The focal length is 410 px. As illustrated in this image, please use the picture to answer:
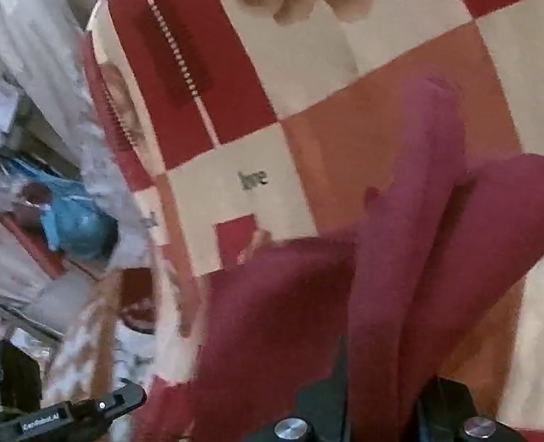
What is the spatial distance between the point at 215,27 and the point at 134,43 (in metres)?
0.20

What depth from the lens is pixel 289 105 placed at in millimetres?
452

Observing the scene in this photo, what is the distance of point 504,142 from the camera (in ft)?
0.97

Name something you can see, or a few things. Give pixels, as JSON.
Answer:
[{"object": "garment", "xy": [263, 304]}]

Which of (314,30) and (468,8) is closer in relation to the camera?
(468,8)

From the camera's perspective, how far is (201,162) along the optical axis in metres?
0.59

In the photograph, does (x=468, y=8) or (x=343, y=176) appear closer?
(x=468, y=8)

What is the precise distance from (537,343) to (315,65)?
1.081 ft

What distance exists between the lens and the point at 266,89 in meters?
0.46

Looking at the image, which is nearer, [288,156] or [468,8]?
[468,8]

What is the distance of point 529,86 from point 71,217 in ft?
3.90

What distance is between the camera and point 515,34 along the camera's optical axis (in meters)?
0.26

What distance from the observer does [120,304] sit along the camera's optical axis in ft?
2.58

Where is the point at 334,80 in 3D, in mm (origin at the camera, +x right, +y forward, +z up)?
(58, 398, 142)

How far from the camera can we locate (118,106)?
0.69 meters

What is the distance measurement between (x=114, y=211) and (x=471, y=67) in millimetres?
898

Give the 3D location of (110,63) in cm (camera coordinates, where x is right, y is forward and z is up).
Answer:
(-29.7, 65.8, 27.2)

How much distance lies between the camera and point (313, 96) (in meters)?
0.42
